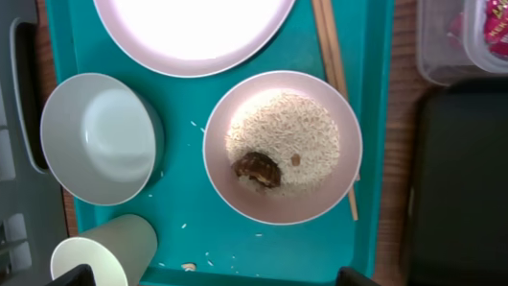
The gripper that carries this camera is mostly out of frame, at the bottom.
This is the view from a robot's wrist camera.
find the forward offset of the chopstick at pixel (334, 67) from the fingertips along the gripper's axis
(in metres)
Roughly 0.194 m.
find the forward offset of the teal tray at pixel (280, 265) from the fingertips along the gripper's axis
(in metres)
Roughly 0.169 m.
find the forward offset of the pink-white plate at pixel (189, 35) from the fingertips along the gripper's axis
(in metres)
Roughly 0.231 m.
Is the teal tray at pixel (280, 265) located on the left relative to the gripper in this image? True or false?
False
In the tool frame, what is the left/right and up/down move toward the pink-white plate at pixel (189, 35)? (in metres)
Shift 0.023 m to the left and 0.063 m up.
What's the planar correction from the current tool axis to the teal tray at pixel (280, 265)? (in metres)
The alignment correction needed for the teal tray at pixel (280, 265) in the tool frame is 0.066 m to the right and 0.144 m down.
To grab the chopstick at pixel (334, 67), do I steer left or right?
Right for the chopstick at pixel (334, 67).
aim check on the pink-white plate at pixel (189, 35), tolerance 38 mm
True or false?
False
